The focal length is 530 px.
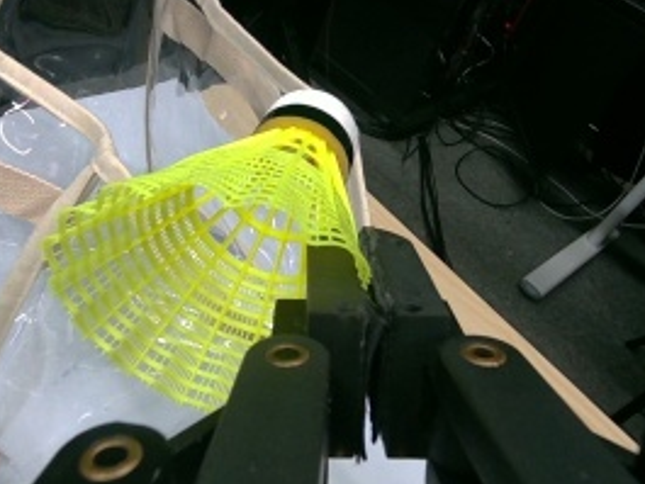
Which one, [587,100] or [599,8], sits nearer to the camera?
[599,8]

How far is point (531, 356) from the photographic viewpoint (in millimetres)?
460

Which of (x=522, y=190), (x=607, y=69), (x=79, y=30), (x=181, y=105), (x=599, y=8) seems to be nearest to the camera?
(x=79, y=30)

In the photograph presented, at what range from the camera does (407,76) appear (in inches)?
63.48

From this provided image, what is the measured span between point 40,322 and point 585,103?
1.683 meters

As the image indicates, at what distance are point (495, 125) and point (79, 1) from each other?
1807 millimetres

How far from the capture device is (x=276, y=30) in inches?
57.45

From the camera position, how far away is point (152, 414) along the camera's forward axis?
324mm

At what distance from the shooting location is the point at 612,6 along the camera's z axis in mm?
855

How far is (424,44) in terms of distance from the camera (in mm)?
1530

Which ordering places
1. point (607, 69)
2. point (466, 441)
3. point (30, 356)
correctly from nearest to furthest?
point (466, 441) < point (30, 356) < point (607, 69)

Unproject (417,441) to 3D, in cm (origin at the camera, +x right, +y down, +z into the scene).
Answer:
(1.4, 3.1, 8.1)

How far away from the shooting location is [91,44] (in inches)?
14.41

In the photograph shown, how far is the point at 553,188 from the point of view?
5.693 feet

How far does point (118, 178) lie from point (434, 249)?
129.9 centimetres

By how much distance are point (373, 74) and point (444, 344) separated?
170.3cm

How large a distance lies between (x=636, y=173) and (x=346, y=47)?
0.980 meters

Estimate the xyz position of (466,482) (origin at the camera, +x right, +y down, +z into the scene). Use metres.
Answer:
(0.019, 0.031, 0.069)

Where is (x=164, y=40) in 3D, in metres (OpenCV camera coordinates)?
(-0.102, -0.131, 0.338)

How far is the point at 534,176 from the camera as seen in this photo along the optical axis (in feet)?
5.720

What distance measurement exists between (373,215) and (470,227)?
1078 millimetres

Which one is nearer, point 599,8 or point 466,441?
point 466,441

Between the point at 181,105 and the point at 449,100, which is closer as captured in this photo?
the point at 181,105
